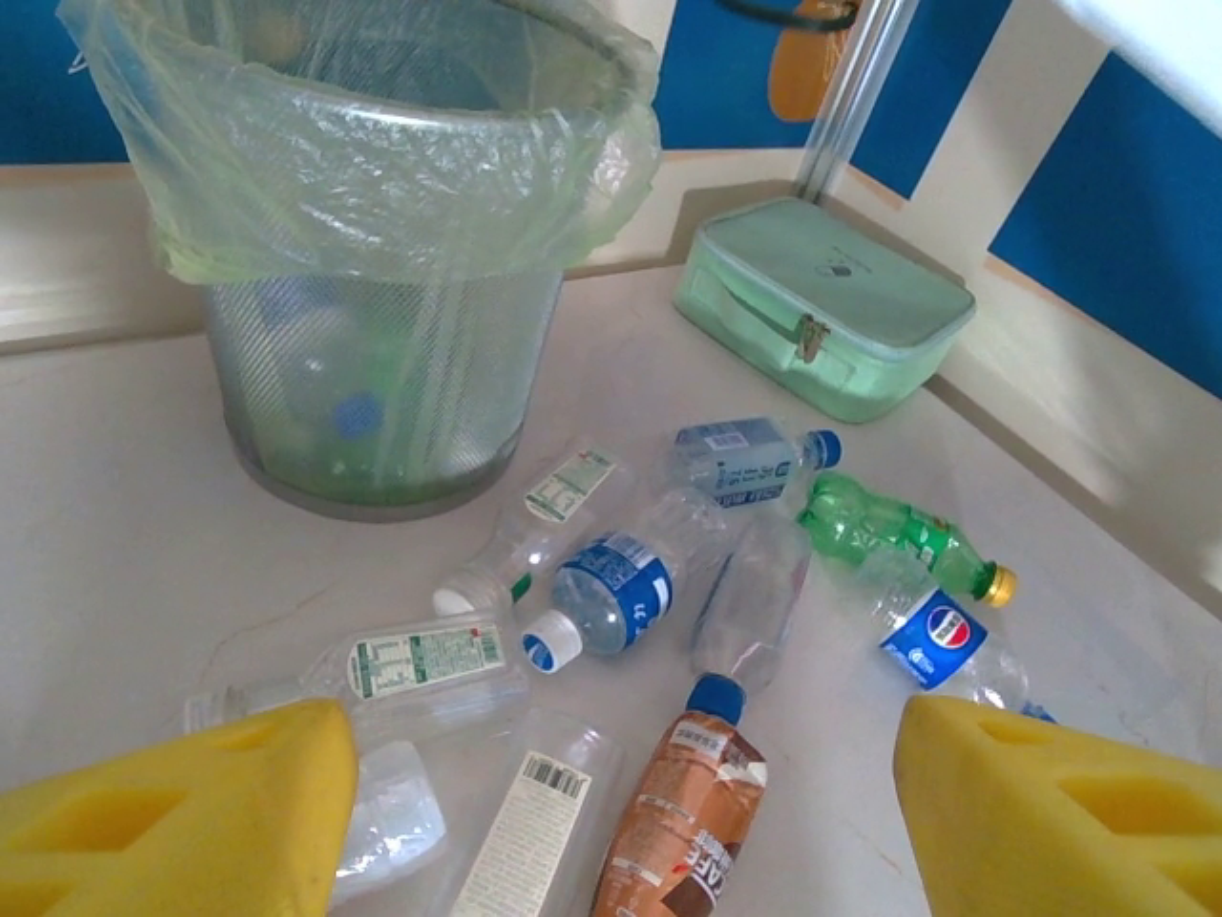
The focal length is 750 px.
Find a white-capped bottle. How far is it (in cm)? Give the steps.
Position in the image: (617, 587)
Edge pixels: (589, 545), (658, 620)
Apparent size = √((658 − 589)² + (620 − 545)²) = 102 px
Real size ≈ 6.0 cm
Depth = focal length × real size ÷ apparent size = 750 × 6.0 ÷ 102 = 44.1 cm
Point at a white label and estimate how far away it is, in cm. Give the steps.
Position in the image: (510, 877)
Edge pixels: (489, 831), (558, 863)
Apparent size = √((558 − 489)² + (863 − 831)²) = 76 px
Real size ≈ 3.3 cm
Depth = focal length × real size ÷ apparent size = 750 × 3.3 ÷ 76 = 32.6 cm
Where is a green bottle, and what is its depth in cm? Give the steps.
Position in the image: (846, 520)
Edge pixels: (808, 503), (1010, 595)
Apparent size = √((1010 − 808)² + (595 − 503)²) = 222 px
Real size ≈ 15.7 cm
Depth = focal length × real size ÷ apparent size = 750 × 15.7 ÷ 222 = 53.0 cm
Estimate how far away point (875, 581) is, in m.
0.52
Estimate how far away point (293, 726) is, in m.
0.08
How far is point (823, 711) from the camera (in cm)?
47.6
